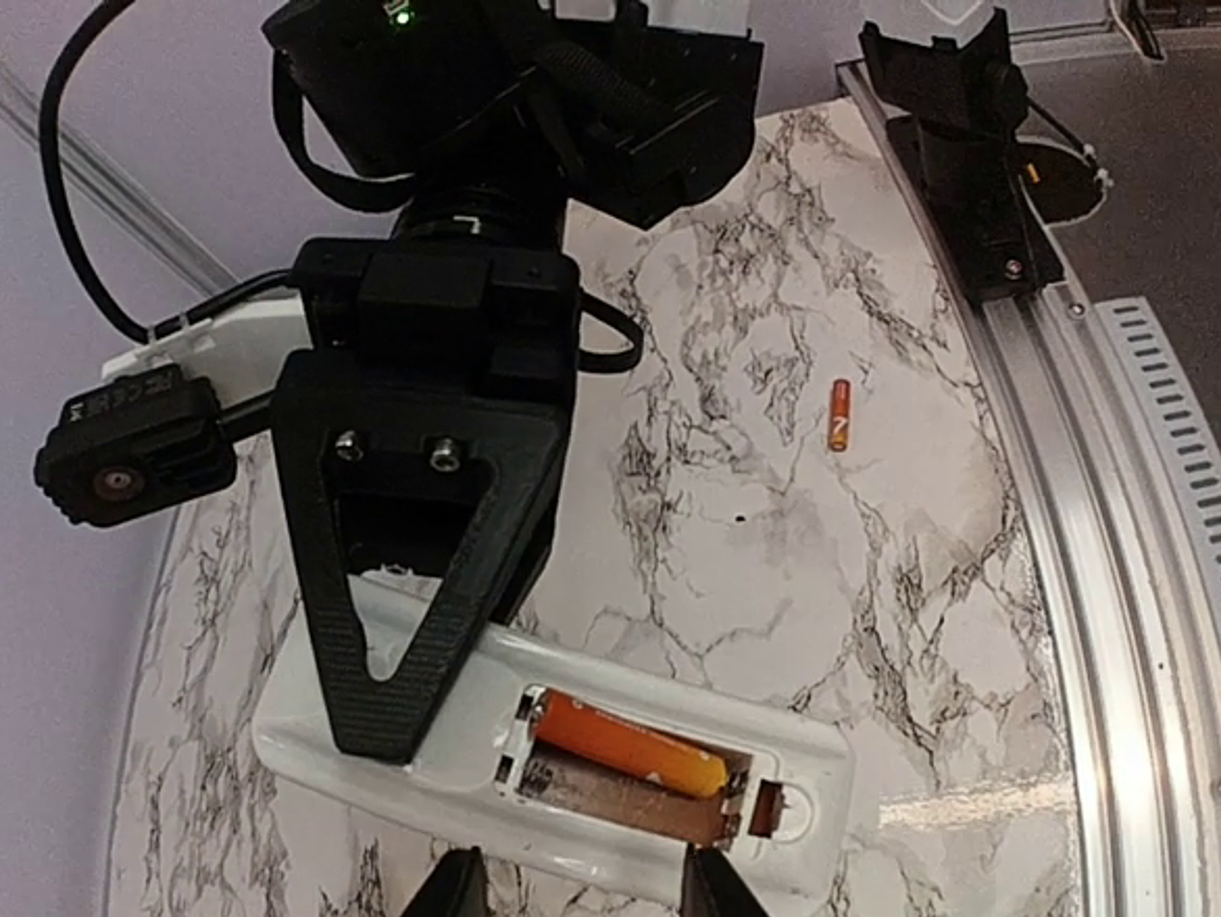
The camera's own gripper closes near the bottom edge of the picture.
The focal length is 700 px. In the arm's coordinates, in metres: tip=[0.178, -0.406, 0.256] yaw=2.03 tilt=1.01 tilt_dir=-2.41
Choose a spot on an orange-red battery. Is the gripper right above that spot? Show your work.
Orange-red battery: at (578, 728)
Going straight down, the gripper lands at: (673, 880)
Offset right in the image: about -0.013 m
Offset up in the image: about 0.031 m
Image right, in the arm's axes = (cos(yaw), sin(yaw)) = (cos(2.03), sin(2.03)) = (-0.443, 0.896)
Image up, in the arm's axes = (-sin(yaw), cos(yaw)) = (-0.896, -0.443)
Move = offset right * image right + offset up * image up = -0.013 * (-0.443, 0.896) + 0.031 * (-0.896, -0.443) = (-0.022, -0.025) m
New position = tip + move = (0.178, -0.406) + (-0.022, -0.025) = (0.156, -0.431) m
Length of the move = sqrt((-0.022)^2 + (-0.025)^2) = 0.033 m
Lined up (within 0.02 m)? 0.033 >= 0.02, so no
